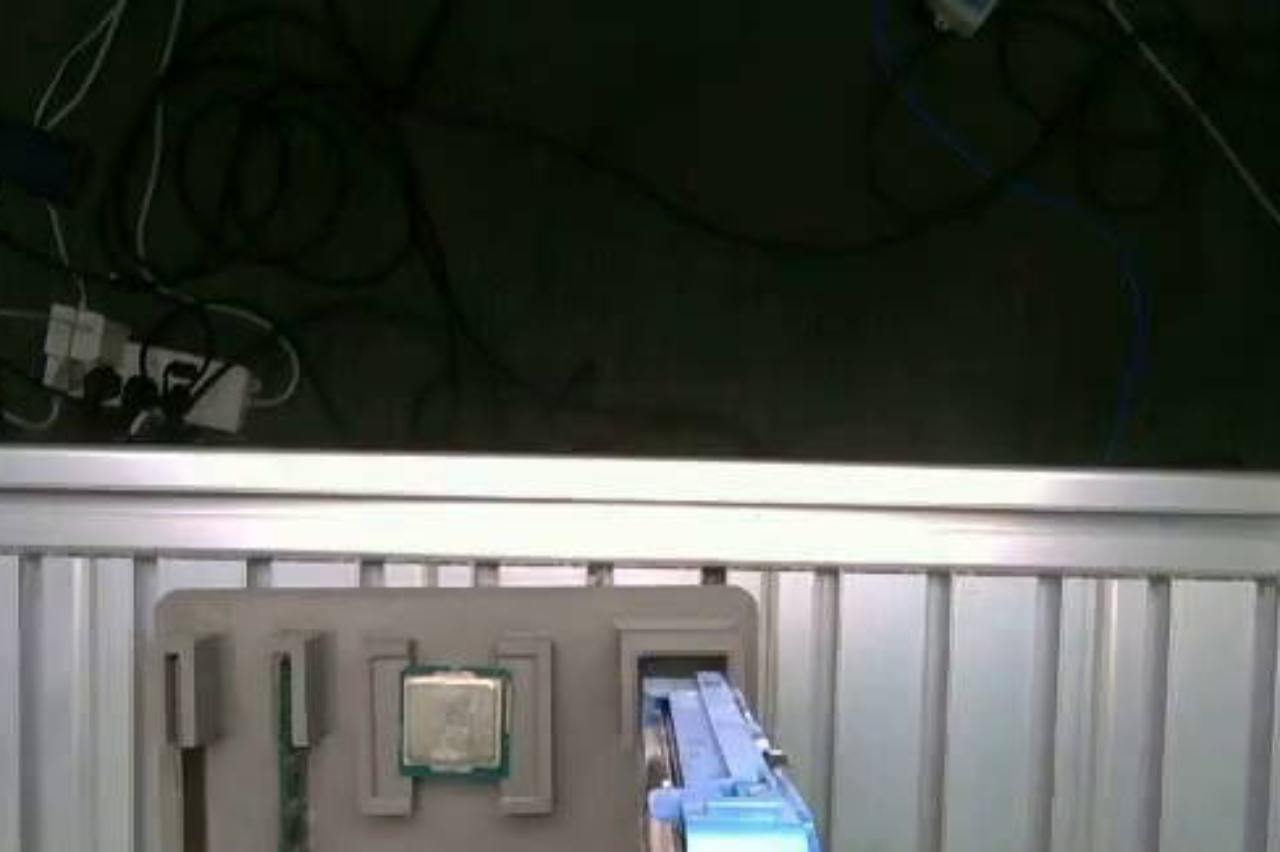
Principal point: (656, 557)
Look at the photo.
**Question:** Relative to the camera, where is the processor chip? Axes are x right, y down, z forward; units are cm.
**Answer:** (-6.7, 5.4, 34.1)

